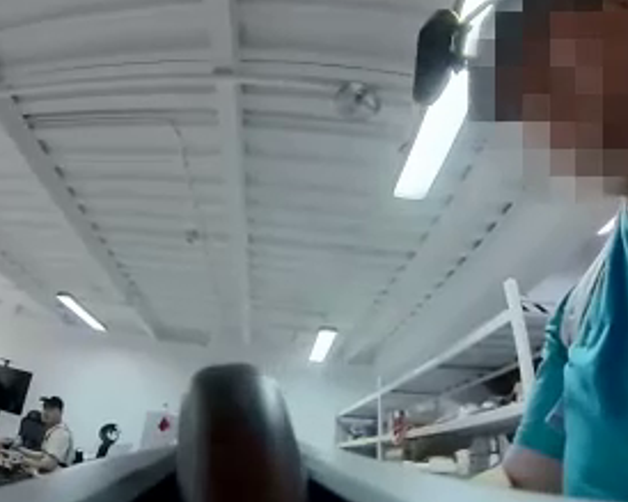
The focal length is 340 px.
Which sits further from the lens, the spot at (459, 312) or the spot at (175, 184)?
The spot at (459, 312).
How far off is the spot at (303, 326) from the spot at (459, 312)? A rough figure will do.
7 feet.
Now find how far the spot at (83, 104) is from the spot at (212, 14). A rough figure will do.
4 feet.
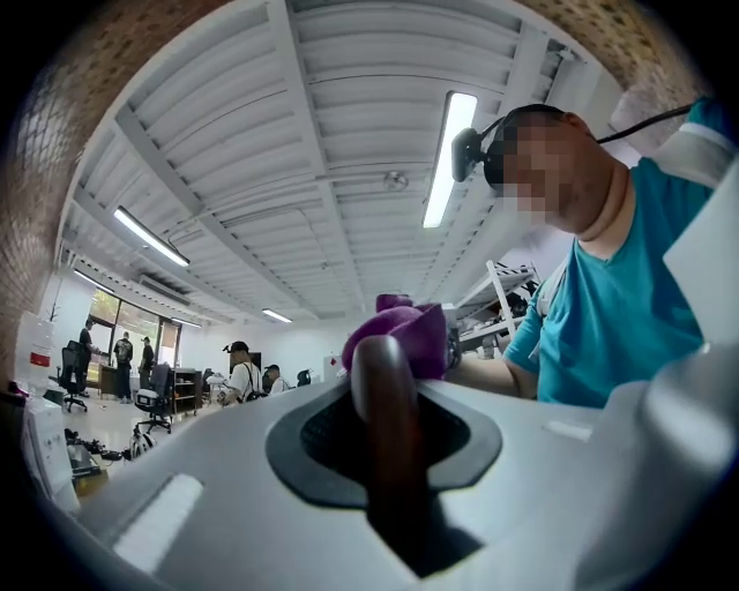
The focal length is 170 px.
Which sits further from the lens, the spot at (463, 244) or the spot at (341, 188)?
The spot at (463, 244).
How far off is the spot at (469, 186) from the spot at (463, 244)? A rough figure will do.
4 feet.
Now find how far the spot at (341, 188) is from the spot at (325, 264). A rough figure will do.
5 feet.
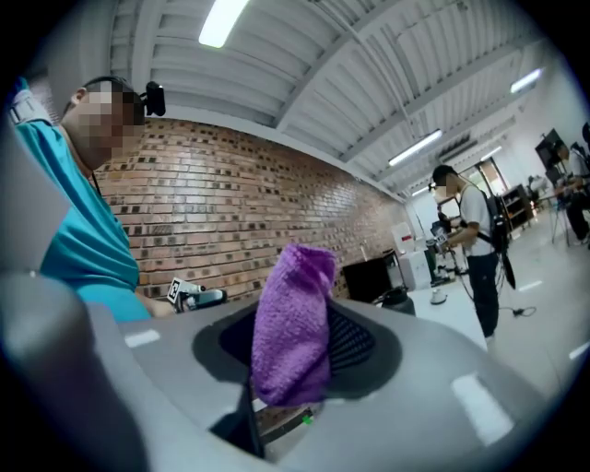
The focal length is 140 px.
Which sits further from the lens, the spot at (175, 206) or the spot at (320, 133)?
The spot at (320, 133).
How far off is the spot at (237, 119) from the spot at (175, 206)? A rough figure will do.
4 feet.
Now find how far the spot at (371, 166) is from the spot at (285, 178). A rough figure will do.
9 feet.
